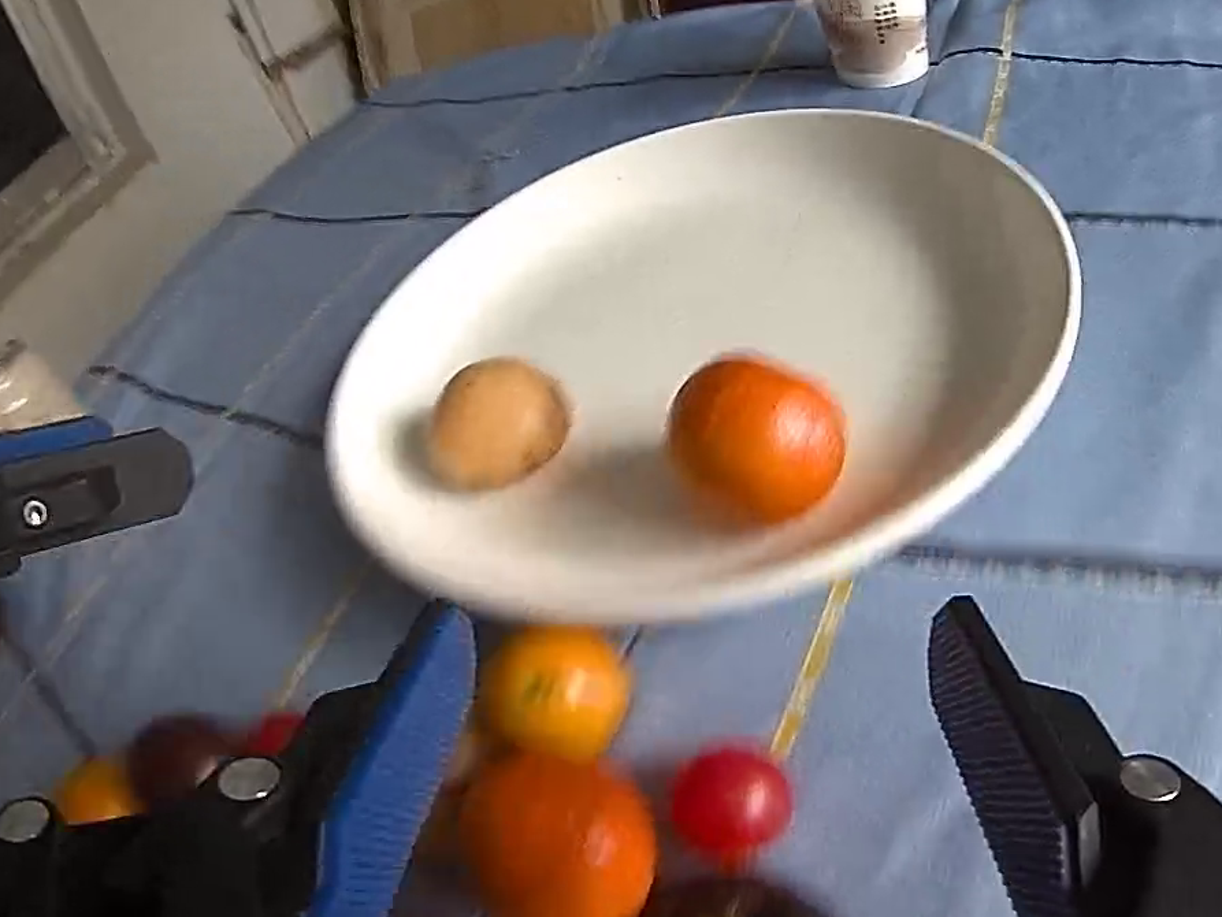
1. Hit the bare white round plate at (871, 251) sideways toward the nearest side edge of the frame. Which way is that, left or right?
right
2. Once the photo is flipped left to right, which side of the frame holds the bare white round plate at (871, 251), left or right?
left
